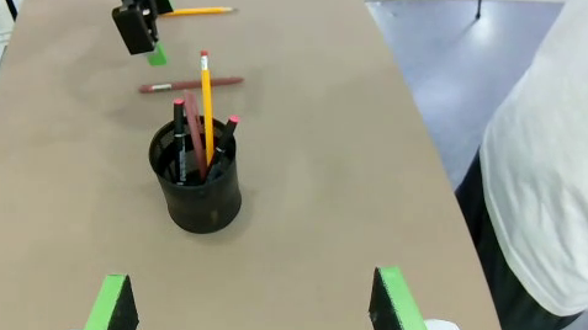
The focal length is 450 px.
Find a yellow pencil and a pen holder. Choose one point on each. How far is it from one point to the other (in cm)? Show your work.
Yellow pencil: pixel (208, 122), depth ≈ 42.6 cm
Pen holder: pixel (202, 208), depth ≈ 42.9 cm
Gap in the image plane ≈ 8.3 cm
Depth gap = 42.9 - 42.6 = 0.3 cm
Distance = √(gap in the image plane² + depth gap²) = √(8.3² + 0.3²) = 8.3 cm
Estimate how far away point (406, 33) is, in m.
2.015
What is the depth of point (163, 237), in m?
0.471
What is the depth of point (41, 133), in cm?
55.8
